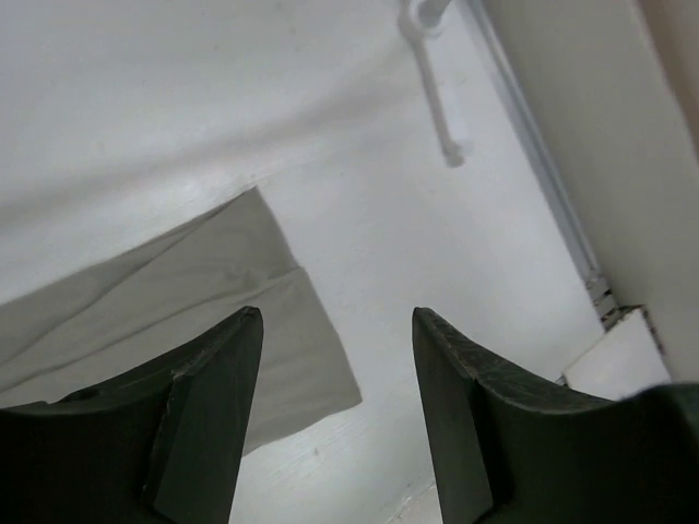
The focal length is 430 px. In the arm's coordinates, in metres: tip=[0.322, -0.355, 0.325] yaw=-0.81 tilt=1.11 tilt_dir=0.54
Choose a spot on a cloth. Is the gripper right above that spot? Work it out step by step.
Cloth: at (127, 310)
Spot straight below the gripper: (228, 333)
Offset right in the image ≈ -0.092 m
Offset up in the image ≈ 0.020 m
Image right, in the arm's axes = (cos(yaw), sin(yaw)) = (cos(-0.81), sin(-0.81)) = (0.689, -0.724)
Image up, in the arm's axes = (-sin(yaw), cos(yaw)) = (0.724, 0.689)
Move = offset right × image right + offset up × image up = -0.092 × (0.689, -0.724) + 0.020 × (0.724, 0.689) = (-0.049, 0.080) m
New position = tip + move = (0.322, -0.355) + (-0.049, 0.080) = (0.273, -0.275) m
Length of the move = √((-0.049)² + 0.080²) = 0.094 m
Lined up (within 0.02 m)? 0.094 ≥ 0.02, so no
